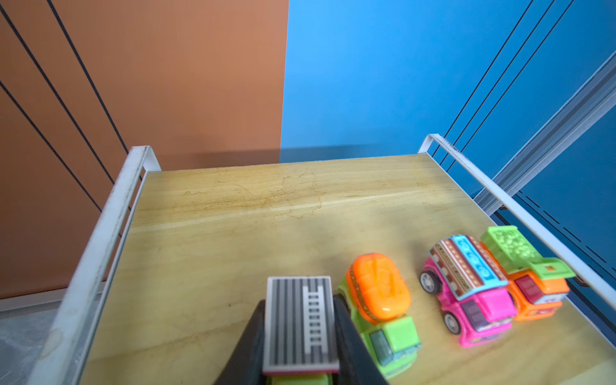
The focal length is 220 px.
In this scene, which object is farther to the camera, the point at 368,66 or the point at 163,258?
the point at 368,66

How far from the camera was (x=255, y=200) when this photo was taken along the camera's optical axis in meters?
0.176

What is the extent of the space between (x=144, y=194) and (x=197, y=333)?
10.9cm

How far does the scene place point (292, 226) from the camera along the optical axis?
0.163 m

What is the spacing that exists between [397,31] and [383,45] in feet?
0.064

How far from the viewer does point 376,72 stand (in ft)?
0.957

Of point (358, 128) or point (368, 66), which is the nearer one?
point (368, 66)

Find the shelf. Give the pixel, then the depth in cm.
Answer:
[233, 217], 16.3 cm

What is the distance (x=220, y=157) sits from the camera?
0.320 meters

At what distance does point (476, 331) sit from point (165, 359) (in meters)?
0.159

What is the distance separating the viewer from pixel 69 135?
0.250 metres

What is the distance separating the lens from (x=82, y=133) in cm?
25.3

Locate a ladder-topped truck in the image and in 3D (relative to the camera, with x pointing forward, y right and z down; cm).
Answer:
(300,326), at (7.7, 0.0, 4.6)

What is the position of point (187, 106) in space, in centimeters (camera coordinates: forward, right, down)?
(26.0, -13.6, -9.2)

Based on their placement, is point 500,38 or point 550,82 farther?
point 550,82

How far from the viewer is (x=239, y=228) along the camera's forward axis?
0.157m

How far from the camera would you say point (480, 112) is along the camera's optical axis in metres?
0.396

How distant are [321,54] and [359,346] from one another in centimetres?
27.4

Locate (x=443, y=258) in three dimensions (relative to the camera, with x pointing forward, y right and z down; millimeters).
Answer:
(130, 86, 39)
